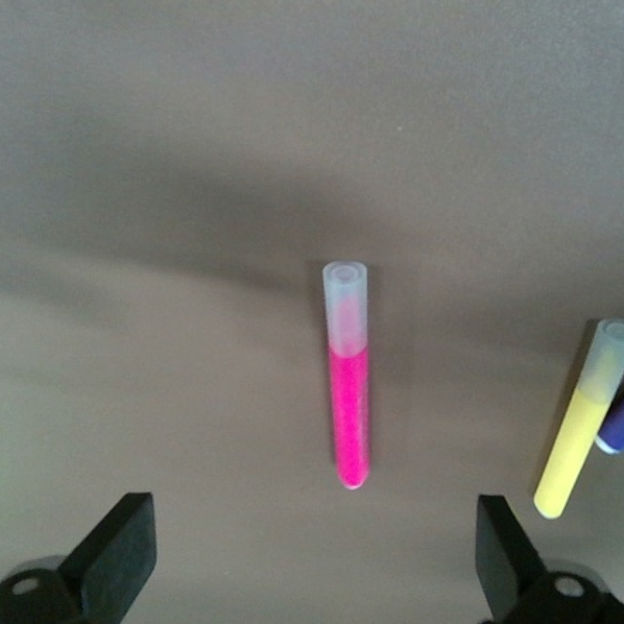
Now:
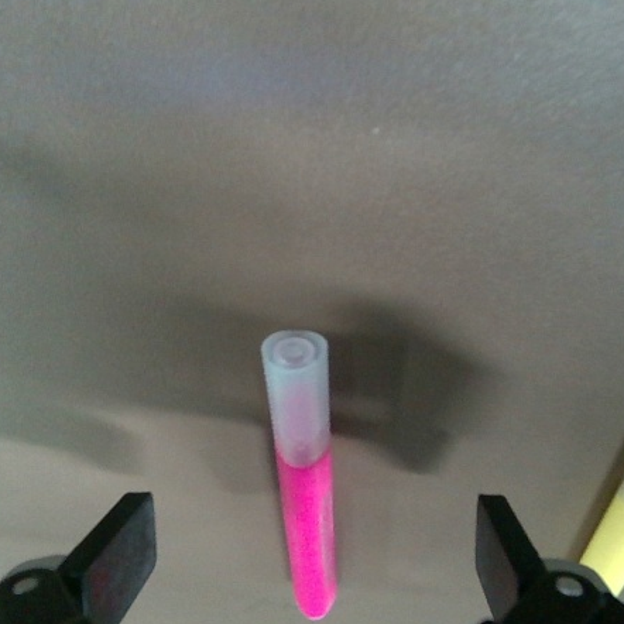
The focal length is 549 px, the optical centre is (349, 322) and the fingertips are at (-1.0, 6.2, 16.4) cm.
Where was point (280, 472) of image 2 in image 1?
[330, 359]
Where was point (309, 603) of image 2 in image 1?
[348, 473]
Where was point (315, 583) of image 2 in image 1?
[354, 454]
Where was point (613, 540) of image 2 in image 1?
[575, 423]
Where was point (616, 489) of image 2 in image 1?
[575, 383]
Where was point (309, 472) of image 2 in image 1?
[353, 361]
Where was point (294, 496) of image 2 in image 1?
[341, 380]
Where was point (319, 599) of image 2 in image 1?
[357, 469]
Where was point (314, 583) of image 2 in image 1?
[353, 454]
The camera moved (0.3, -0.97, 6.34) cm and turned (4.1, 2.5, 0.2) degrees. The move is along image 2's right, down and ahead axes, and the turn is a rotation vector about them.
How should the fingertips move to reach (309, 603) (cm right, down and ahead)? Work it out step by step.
Same point in image 1: (348, 473)
Lens distortion: small
With the camera's turn undone = (348, 473) rotated by (-4.1, -2.5, -0.2) degrees = (324, 516)
Shift in y = 516 - 603 = -87 px
Pixels from centre = 516 - 322 = 194 px
Depth = (focal length × move down - pixels from centre × move ahead) / shift = (549 × (-0.97) - 194 × 6.34) / (-87) = (-532.53 - 1229.96) / (-87) = -1762.49 / (-87) = 20.3 cm
Right of the camera = (x - centre x) × depth / focal length = (309 - 349) × 20.3 / 549 = -1.5 cm
Down from the camera = (y - centre y) × depth / focal length = (603 - 322) × 20.3 / 549 = 10.4 cm
Offset = (right, down, depth) - fingertips = (-1.5, 10.4, 20.3) - (-1.0, 6.2, 16.4) = (-0.5, 4.2, 3.9) cm
Between the fingers? no
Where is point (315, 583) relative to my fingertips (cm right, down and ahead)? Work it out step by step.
Same point in image 1: (354, 454)
Lens distortion: small
With the camera's turn undone = (354, 454) rotated by (-4.1, -2.5, -0.2) degrees = (330, 496)
Shift in y = 496 - 583 = -87 px
Pixels from centre = 496 - 322 = 174 px
Depth = (focal length × move down - pixels from centre × move ahead) / shift = (549 × (-0.97) - 174 × 6.34) / (-87) = (-532.53 - 1103.16) / (-87) = -1635.69 / (-87) = 18.8 cm
Right of the camera = (x - centre x) × depth / focal length = (315 - 349) × 18.8 / 549 = -1.2 cm
Down from the camera = (y - centre y) × depth / focal length = (583 - 322) × 18.8 / 549 = 8.9 cm
Offset = (right, down, depth) - fingertips = (-1.2, 8.9, 18.8) - (-1.0, 6.2, 16.4) = (-0.2, 2.7, 2.4) cm
Between the fingers? no
